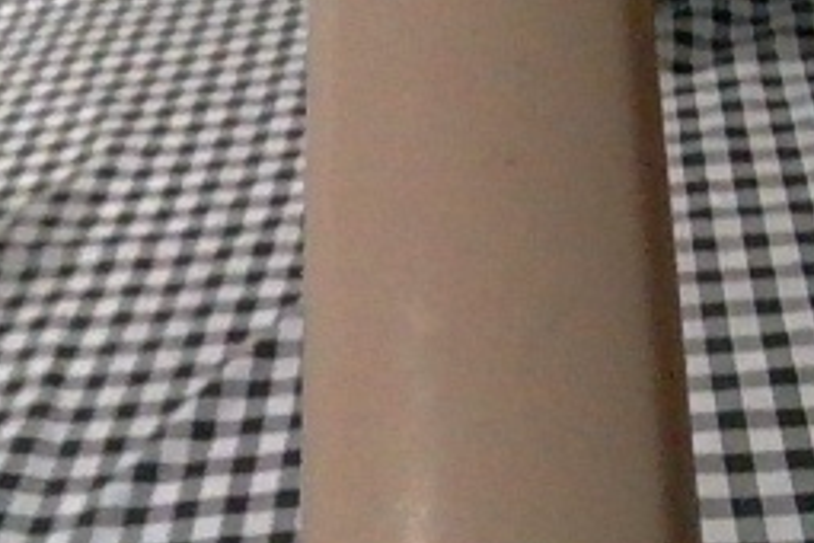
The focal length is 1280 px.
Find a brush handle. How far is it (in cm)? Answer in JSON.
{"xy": [493, 209], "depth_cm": 7.8}
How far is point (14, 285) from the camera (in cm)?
65.6
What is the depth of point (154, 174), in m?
0.706
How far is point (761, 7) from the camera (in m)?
0.666
